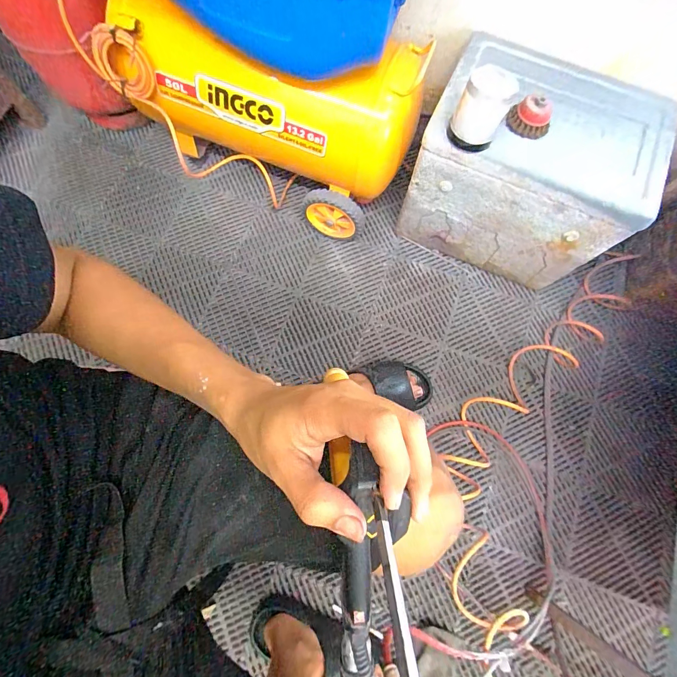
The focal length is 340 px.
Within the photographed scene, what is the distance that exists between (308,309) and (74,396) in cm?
59.2

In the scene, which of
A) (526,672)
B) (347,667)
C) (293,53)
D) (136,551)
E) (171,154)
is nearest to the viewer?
(347,667)

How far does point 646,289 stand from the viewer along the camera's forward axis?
2.666 feet

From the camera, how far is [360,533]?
0.564 ft

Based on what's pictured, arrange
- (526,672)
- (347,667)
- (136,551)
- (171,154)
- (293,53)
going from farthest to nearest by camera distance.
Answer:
1. (171,154)
2. (526,672)
3. (293,53)
4. (136,551)
5. (347,667)

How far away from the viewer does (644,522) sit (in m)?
0.753

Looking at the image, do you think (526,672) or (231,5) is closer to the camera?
(231,5)

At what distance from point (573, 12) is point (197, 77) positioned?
2.355 feet

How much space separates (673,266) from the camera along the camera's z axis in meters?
0.782

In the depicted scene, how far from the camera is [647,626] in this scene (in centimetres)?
71.4

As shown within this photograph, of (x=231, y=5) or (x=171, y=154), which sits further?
(x=171, y=154)

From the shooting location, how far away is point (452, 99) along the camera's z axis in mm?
622

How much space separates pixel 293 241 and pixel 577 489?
912mm

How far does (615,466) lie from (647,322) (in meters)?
0.352

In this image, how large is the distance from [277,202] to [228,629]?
39.44 inches

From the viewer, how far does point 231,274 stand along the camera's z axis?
2.899 ft

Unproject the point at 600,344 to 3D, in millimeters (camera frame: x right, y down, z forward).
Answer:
(661, 16, 853)

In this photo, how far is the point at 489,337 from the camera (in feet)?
2.835

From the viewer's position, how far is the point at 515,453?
0.796 metres

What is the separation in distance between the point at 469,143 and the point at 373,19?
0.239 m

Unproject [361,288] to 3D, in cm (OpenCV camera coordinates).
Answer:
(5.9, -13.2, 88.8)

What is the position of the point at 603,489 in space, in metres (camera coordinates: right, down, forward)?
(0.605, 0.345, 0.774)

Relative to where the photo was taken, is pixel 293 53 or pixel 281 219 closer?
pixel 293 53
